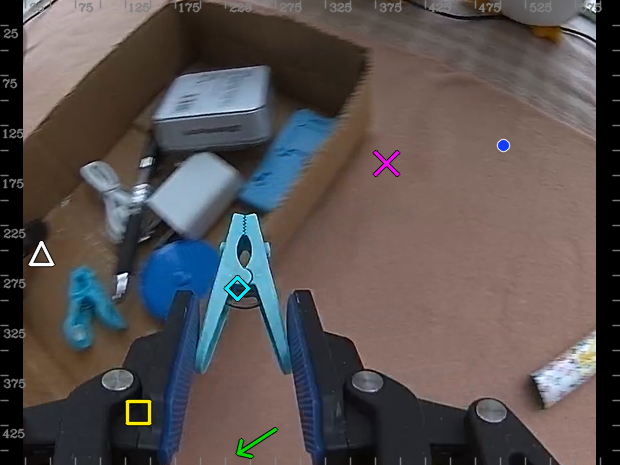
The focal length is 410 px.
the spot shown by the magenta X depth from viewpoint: 10 in
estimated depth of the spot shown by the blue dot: 10 in
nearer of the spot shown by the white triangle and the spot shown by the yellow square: the spot shown by the yellow square
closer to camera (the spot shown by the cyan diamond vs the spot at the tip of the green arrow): the spot shown by the cyan diamond
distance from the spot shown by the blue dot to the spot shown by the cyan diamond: 9 in
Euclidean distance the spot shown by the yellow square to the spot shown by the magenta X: 9 in
